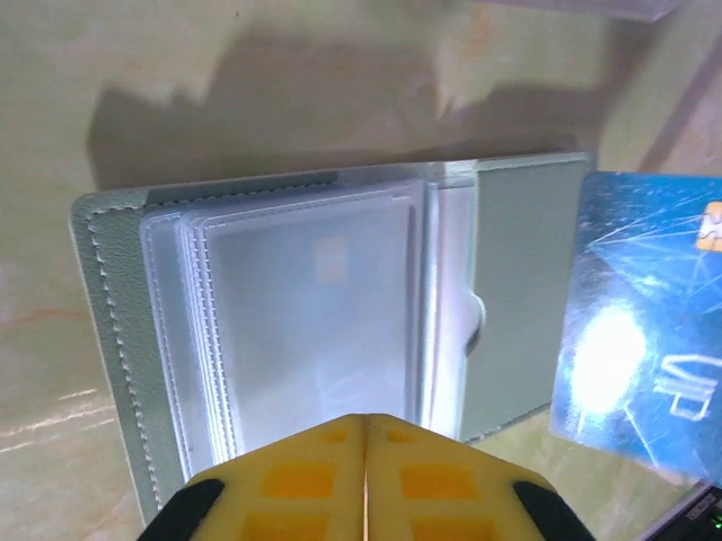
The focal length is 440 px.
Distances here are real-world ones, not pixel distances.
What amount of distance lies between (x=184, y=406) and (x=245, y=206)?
0.047 metres

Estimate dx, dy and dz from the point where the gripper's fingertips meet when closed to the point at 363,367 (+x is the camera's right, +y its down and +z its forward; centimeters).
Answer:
(0.0, -0.3, 2.8)

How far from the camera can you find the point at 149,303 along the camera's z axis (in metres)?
0.091

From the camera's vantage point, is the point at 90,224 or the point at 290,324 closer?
the point at 90,224

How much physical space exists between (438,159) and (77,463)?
0.394 feet

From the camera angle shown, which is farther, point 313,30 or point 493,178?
point 493,178

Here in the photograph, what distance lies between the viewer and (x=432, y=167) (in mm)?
125

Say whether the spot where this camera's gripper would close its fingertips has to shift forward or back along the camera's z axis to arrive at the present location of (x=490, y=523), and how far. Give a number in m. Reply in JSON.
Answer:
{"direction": "back", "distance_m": 0.038}

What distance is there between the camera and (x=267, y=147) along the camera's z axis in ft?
0.339

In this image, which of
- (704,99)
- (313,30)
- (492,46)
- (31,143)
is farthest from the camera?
(704,99)

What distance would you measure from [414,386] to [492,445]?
73 millimetres

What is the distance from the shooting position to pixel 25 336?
0.088 m

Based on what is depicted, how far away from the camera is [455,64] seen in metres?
0.124

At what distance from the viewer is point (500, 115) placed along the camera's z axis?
0.138 meters

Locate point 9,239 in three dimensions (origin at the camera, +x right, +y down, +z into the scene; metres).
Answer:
(-0.066, -0.006, 0.083)

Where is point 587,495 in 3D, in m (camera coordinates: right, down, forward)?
(0.131, 0.130, 0.254)

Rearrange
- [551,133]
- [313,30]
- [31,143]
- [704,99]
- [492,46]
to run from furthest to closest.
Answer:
[704,99], [551,133], [492,46], [313,30], [31,143]

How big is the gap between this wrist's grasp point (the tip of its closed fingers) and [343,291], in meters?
0.030

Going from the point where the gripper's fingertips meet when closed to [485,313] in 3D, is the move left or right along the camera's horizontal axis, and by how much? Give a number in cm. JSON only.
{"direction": "right", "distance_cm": 4.0}

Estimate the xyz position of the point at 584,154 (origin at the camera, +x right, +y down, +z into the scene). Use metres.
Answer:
(0.079, -0.041, 0.156)

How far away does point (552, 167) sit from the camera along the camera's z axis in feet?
0.478

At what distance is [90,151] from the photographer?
85 millimetres

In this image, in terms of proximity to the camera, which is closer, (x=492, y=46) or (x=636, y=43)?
(x=492, y=46)

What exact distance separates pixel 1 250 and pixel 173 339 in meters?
0.035

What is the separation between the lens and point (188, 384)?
9.8 centimetres

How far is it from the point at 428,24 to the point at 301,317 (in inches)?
3.27

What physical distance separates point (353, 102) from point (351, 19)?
0.019m
